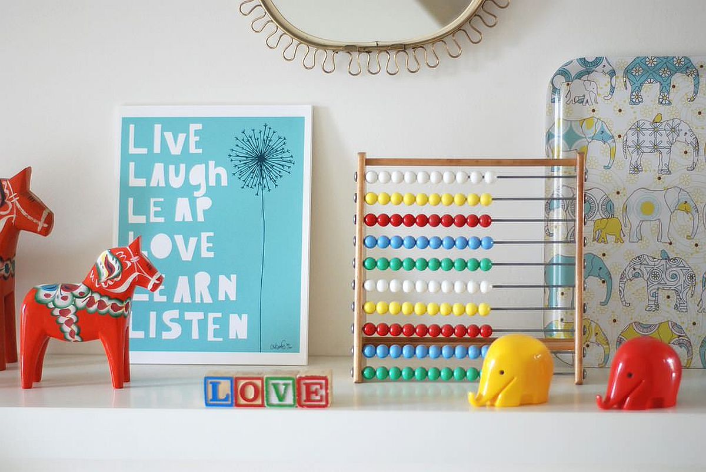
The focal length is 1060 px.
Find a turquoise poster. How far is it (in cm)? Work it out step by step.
Position in the image: (219, 231)
Edges: (208, 106), (227, 362)
Span in the image = sqrt((227 - 208)^2 + (362 - 106)^2) = 257 px
True span ≈ 32.1 cm
Distance = focal length * true span / span in the image = 1060 * 32.1 / 257 = 132.4 cm
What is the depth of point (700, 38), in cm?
130.3
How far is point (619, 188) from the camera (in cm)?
130.0
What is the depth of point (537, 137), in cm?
131.7
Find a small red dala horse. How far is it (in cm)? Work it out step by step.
Position in the image: (87, 311)
Edges: (20, 362), (151, 263)
Span in the image = sqrt((151 - 20)^2 + (362 - 263)^2) = 164 px
True span ≈ 18.0 cm
Distance = focal length * true span / span in the image = 1060 * 18.0 / 164 = 116.3 cm
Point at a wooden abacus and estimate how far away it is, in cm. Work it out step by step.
Position in the image: (447, 332)
Edges: (353, 379), (580, 154)
Span in the image = sqrt((580 - 353)^2 + (379 - 154)^2) = 320 px
True span ≈ 36.2 cm
Distance = focal length * true span / span in the image = 1060 * 36.2 / 320 = 119.9 cm
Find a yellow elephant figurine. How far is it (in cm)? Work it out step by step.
Position in the image: (515, 373)
Edges: (473, 405), (546, 348)
Span in the image = sqrt((546 - 473)^2 + (405 - 348)^2) = 93 px
True span ≈ 9.7 cm
Distance = focal length * true span / span in the image = 1060 * 9.7 / 93 = 110.6 cm
